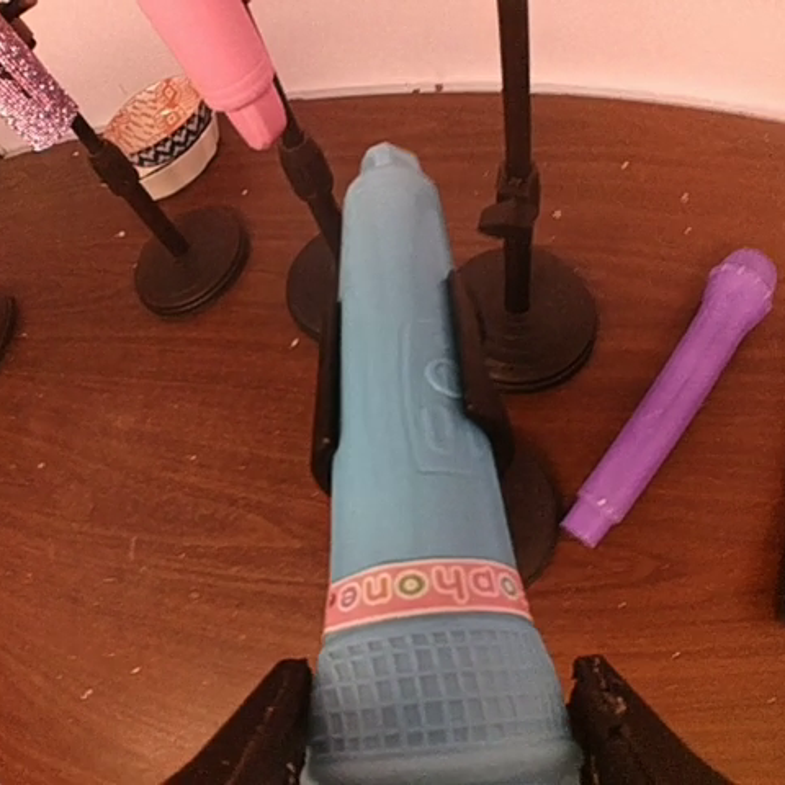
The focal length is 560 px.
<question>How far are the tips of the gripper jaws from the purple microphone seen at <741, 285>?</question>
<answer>roughly 33.5 cm</answer>
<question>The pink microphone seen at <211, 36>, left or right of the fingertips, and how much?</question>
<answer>8.0 cm to the left</answer>
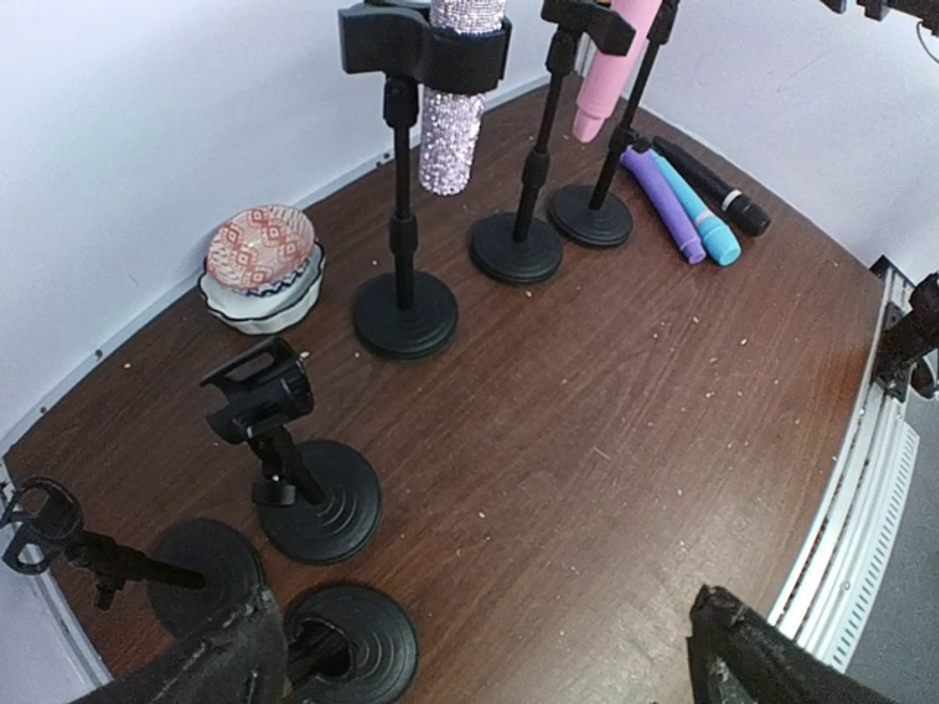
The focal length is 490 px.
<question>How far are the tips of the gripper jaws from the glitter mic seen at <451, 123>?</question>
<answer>roughly 27.7 cm</answer>
